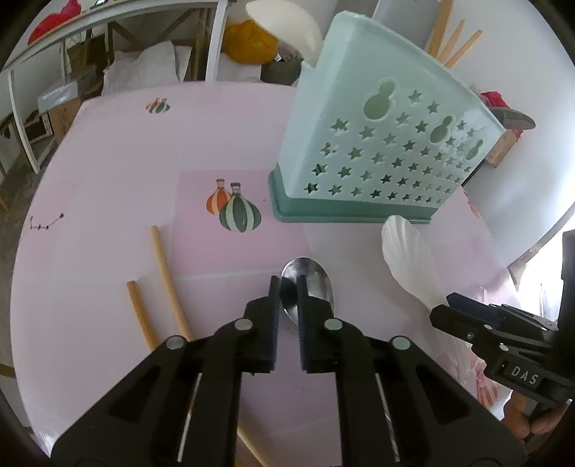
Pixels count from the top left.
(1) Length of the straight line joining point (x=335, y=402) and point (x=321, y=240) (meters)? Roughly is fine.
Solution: Around 0.11 m, point to point.
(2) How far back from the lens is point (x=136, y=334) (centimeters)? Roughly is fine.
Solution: About 9 cm.
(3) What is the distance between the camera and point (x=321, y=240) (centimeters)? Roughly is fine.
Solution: Its depth is about 17 cm.
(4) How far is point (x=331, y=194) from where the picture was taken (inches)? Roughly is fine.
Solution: 6 in or so.
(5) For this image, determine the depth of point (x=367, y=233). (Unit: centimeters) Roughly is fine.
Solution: 18 cm from the camera.
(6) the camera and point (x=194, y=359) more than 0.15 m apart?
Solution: No
